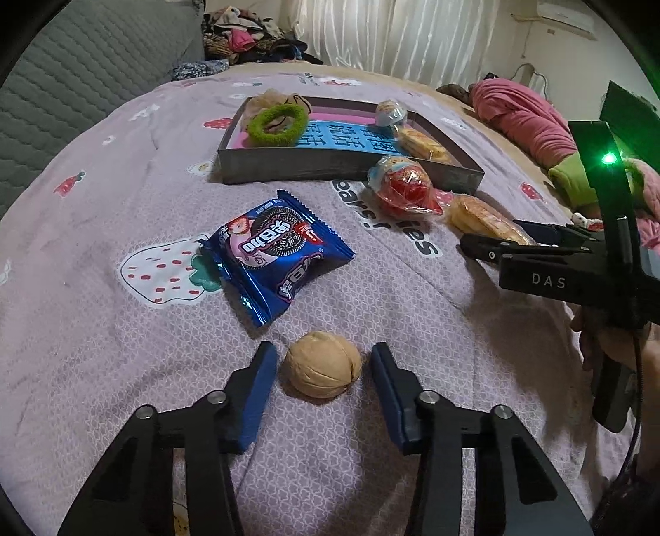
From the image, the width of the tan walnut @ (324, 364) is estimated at 3.3cm.
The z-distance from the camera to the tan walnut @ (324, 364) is 10.0cm.
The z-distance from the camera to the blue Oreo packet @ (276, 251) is 13.3cm.
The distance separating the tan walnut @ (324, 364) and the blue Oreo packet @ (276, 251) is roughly 6.5cm.
